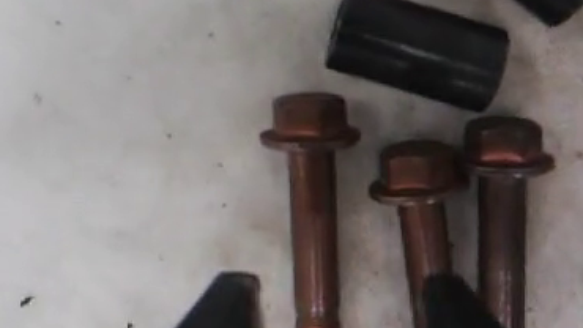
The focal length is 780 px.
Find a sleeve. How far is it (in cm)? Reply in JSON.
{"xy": [418, 46], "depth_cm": 15.0}
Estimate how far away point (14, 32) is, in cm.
16.2
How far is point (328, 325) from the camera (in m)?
0.159
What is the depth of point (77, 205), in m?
0.166
